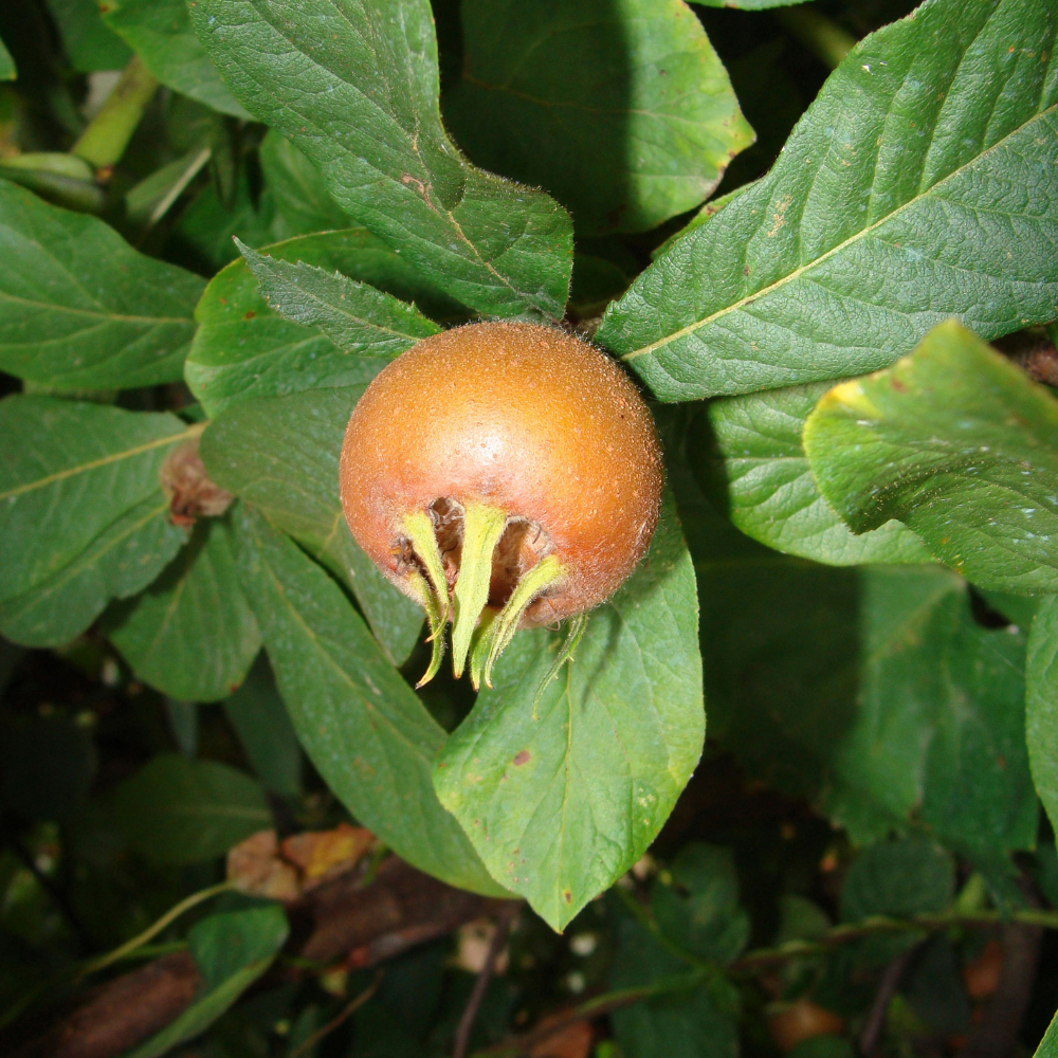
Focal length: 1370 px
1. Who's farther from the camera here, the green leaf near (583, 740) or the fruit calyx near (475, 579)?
green leaf
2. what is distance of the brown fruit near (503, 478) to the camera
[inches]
5.5
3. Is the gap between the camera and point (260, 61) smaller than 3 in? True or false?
false
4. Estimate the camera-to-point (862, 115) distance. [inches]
5.6
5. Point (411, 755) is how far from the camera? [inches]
8.3
